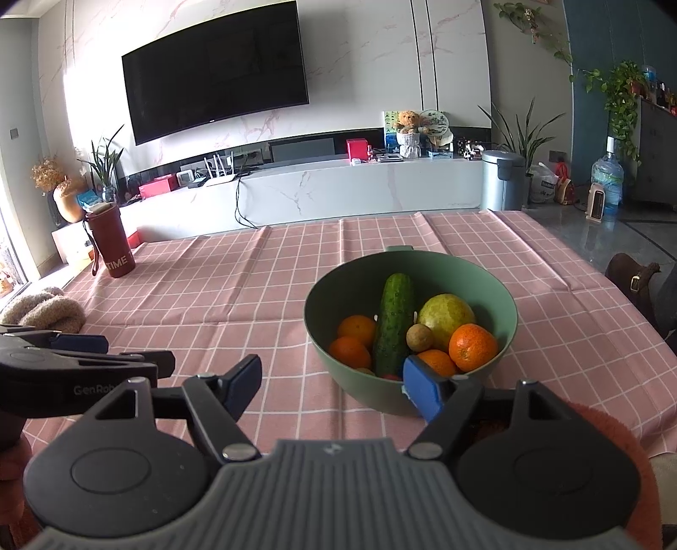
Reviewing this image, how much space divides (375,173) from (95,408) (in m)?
1.794

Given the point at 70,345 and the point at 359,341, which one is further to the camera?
the point at 359,341

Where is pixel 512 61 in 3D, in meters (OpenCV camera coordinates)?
(1.196, -1.496, 1.473)

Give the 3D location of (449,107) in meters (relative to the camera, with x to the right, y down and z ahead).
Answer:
(0.736, -1.124, 1.686)

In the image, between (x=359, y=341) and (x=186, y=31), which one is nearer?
(x=359, y=341)

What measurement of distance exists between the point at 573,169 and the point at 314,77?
2.013 m

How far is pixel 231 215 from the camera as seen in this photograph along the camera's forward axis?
1.818 metres

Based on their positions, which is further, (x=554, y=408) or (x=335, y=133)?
(x=335, y=133)

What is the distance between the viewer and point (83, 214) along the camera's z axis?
5.949ft

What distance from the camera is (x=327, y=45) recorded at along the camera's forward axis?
149.5 centimetres

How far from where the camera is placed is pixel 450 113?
1707 mm

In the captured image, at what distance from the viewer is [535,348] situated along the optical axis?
0.986 feet

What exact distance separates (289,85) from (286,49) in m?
0.234

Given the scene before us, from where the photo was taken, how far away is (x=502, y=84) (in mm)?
1573

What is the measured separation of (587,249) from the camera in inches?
50.23

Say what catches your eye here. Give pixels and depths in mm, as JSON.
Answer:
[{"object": "green bowl", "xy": [504, 296], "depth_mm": 270}, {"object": "cucumber", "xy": [394, 324], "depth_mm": 295}]

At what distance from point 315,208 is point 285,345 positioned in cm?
153.4

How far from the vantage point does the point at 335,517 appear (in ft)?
0.130
